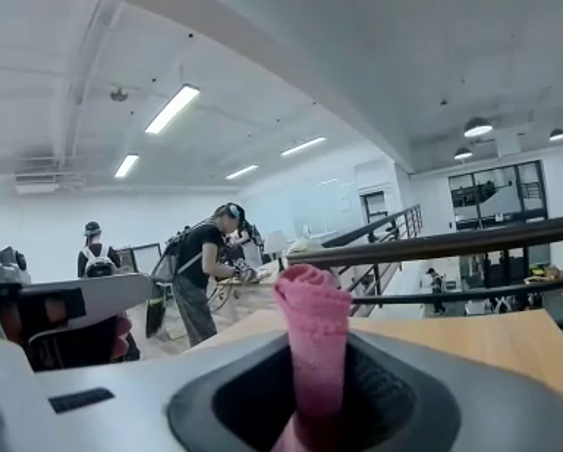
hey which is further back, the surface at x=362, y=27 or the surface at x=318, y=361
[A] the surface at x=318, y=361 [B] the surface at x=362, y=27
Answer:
[B] the surface at x=362, y=27
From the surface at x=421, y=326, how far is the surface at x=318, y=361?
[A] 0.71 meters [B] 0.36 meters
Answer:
[A] 0.71 meters
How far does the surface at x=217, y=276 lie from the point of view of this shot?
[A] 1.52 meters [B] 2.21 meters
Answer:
[A] 1.52 meters
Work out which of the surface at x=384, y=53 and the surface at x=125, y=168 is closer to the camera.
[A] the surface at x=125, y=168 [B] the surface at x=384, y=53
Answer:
[B] the surface at x=384, y=53
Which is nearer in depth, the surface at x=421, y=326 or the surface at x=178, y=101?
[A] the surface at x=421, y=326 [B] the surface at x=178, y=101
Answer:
[A] the surface at x=421, y=326
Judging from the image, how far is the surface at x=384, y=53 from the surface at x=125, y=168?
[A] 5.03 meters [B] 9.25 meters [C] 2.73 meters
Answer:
[A] 5.03 meters
